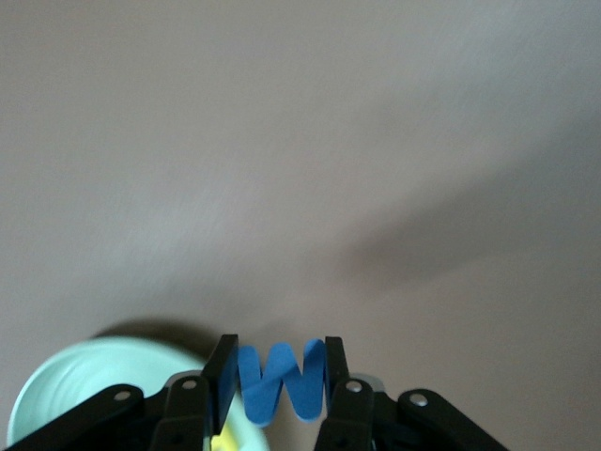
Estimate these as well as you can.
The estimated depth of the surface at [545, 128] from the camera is 22 centimetres.
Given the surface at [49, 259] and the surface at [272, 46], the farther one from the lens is the surface at [49, 259].
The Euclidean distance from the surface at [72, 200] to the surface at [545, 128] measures 32 centimetres.
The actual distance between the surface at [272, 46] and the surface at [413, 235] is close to 15 centimetres.
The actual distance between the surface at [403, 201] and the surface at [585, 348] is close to 15 centimetres.
